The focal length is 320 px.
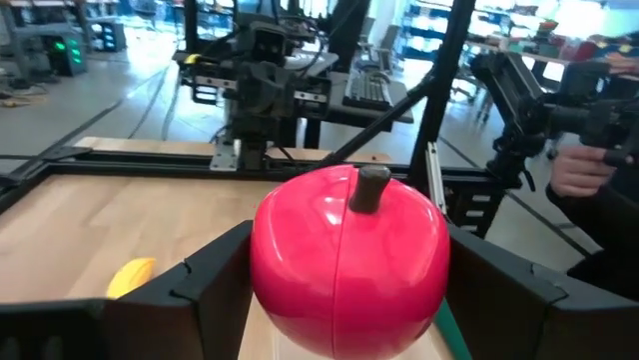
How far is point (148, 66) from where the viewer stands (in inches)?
196.76

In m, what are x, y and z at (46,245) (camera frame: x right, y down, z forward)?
(-0.372, 0.084, 0.432)

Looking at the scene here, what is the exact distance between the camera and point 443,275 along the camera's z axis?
8.3cm

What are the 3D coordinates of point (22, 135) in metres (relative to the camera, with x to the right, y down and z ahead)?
(-2.399, -0.380, 2.560)

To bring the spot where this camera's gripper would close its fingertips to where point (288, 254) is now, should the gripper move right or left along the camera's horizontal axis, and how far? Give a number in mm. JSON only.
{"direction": "left", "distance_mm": 18}

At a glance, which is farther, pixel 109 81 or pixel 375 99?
pixel 109 81

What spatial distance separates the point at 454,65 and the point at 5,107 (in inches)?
158.36

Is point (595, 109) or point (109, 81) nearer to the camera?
point (595, 109)

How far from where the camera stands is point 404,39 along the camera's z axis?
4.78 meters

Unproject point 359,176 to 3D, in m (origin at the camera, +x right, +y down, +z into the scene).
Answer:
(0.009, -0.002, 0.080)

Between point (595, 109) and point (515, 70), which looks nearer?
point (595, 109)

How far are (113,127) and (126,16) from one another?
3.00 meters

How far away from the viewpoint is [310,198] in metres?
0.09

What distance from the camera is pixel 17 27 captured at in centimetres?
360.0

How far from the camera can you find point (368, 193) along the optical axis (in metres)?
0.08

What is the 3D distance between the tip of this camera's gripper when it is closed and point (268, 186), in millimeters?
554

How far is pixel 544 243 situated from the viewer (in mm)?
2141

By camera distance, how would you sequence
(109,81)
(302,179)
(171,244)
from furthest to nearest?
(109,81) → (171,244) → (302,179)

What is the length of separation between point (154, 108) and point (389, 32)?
3402 millimetres

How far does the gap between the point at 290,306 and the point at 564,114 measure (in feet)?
2.37

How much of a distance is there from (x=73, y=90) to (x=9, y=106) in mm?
728

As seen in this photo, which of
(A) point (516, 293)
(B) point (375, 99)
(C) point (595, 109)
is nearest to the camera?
(A) point (516, 293)

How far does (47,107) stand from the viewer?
10.231 feet

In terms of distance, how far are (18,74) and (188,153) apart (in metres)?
4.39

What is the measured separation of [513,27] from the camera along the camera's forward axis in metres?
3.81

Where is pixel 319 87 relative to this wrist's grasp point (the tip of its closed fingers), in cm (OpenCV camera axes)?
(-1.3, -15.1, 33.9)

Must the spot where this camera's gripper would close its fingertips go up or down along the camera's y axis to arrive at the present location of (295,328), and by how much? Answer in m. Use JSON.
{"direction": "down", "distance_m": 0.017}
